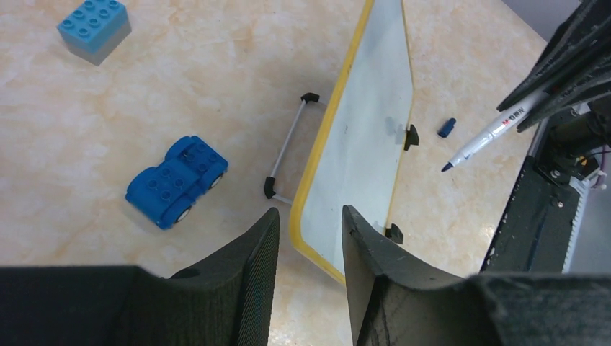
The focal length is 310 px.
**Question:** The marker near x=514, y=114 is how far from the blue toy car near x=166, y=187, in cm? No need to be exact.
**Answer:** about 29 cm

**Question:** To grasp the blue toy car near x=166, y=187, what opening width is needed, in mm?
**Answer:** about 49 mm

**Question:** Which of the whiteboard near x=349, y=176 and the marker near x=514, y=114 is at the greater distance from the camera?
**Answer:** the whiteboard

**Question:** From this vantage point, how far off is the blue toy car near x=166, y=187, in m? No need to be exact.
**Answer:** about 0.30 m

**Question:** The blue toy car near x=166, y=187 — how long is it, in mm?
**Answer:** about 95 mm

